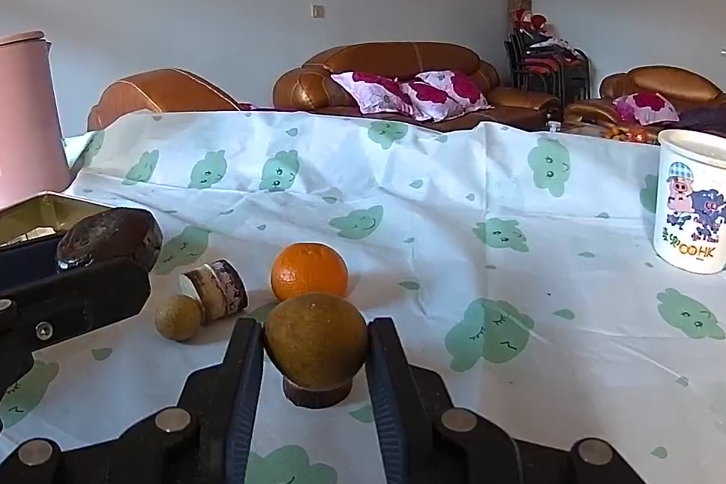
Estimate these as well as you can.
**To list the large orange @ 306,266 after the pink kettle when naming things across the image from one edge to the other, which edge, right or left, do you begin at?**
left

**To make the pink kettle bump the brownish-yellow fruit @ 314,331 by a sideways shove, should the shove go leftward or rightward, as the camera sees it?**
rightward

**If the two objects were actually the same size, which would look smaller in the image, the brownish-yellow fruit @ 314,331 or the large orange @ 306,266?**
the large orange

**Rejecting the object shown lower in the frame, which of the brownish-yellow fruit @ 314,331 or the pink kettle would be chosen?**
the pink kettle

**Towing the large orange @ 306,266 and the pink kettle away from the lens together, is the pink kettle the trailing one?**
no

